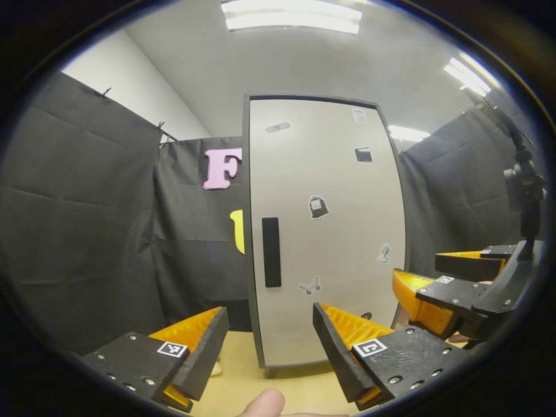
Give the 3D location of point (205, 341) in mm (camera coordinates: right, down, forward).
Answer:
(-42, 89, 75)

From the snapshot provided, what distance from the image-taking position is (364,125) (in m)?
0.411

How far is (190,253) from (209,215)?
1.028ft

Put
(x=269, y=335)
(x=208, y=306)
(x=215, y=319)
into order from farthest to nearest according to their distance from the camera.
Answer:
(x=208, y=306)
(x=269, y=335)
(x=215, y=319)

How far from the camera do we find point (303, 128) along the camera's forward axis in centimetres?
40.2

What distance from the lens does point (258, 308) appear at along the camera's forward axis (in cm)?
35.2

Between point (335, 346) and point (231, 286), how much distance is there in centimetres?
112.2

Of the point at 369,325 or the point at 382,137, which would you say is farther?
the point at 382,137

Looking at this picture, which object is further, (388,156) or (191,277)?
(191,277)

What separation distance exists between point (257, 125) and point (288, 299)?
1.501 feet

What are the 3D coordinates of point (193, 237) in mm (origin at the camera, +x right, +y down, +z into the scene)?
(-545, 210, 1101)

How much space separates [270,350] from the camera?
13.43 inches

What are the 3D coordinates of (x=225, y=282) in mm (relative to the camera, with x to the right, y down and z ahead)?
(-324, 524, 1040)

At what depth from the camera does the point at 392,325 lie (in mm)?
345

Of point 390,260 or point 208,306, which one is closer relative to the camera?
point 390,260

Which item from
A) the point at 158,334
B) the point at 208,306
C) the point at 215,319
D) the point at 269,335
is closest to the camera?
the point at 158,334

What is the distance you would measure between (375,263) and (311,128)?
1.289ft

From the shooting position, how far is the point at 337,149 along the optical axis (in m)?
0.399

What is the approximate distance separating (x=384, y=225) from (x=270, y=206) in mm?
273

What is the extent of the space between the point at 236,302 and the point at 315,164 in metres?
1.069

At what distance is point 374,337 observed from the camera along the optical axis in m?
0.072

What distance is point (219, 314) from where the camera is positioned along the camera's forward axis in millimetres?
119

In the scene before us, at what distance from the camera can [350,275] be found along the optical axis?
370 mm
